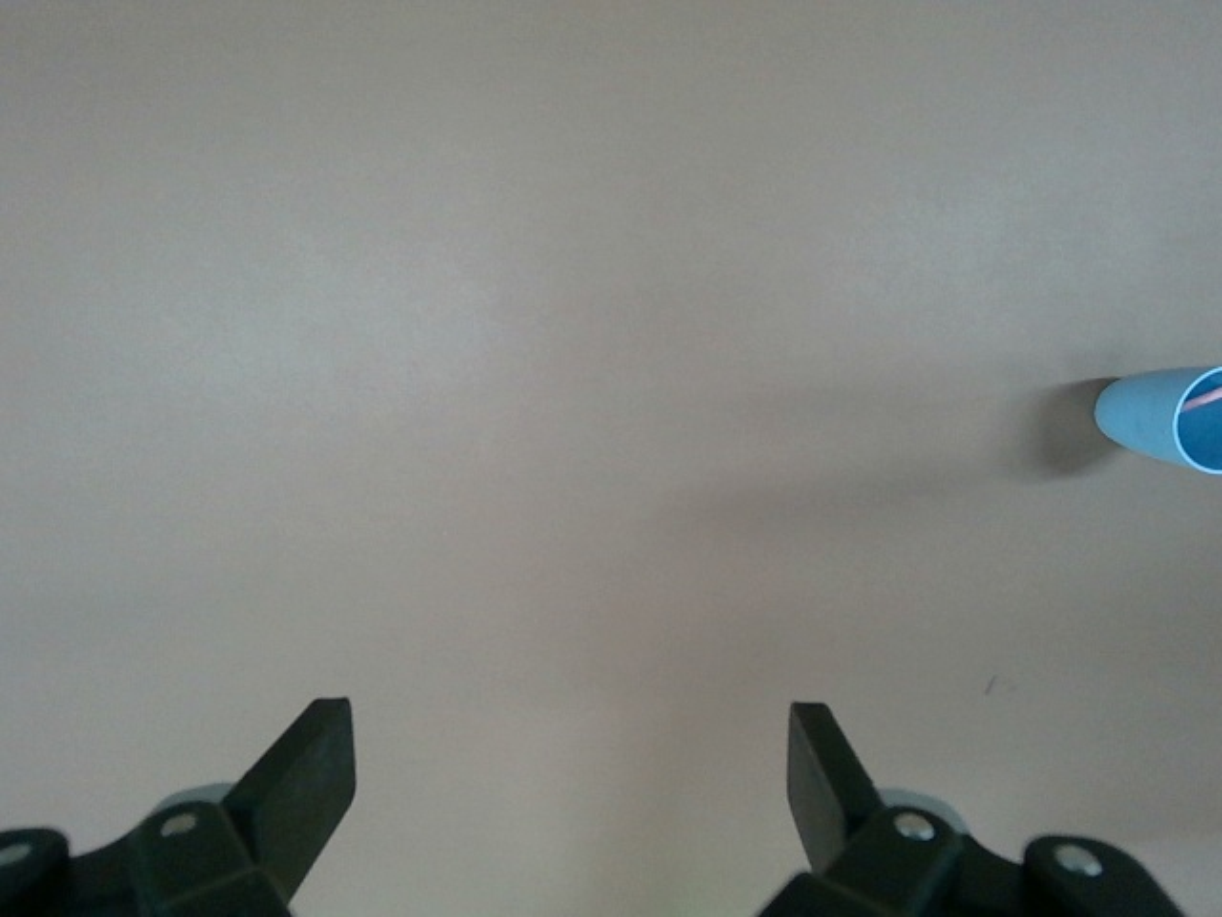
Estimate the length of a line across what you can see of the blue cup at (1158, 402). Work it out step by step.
Physical span: about 6.6 cm
Endpoints: (1158, 371), (1158, 457)
Span in the image = 457 - 371 = 86 px
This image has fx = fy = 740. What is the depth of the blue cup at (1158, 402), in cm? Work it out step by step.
Distance from the camera = focal length * physical span / span in the image = 740 * 6.6 / 86 = 56.8 cm
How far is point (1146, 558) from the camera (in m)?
0.637
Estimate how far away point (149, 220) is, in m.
0.574
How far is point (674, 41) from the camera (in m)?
0.564
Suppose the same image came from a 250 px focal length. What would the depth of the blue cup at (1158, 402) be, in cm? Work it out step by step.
Distance from the camera = focal length * physical span / span in the image = 250 * 6.6 / 86 = 19.2 cm
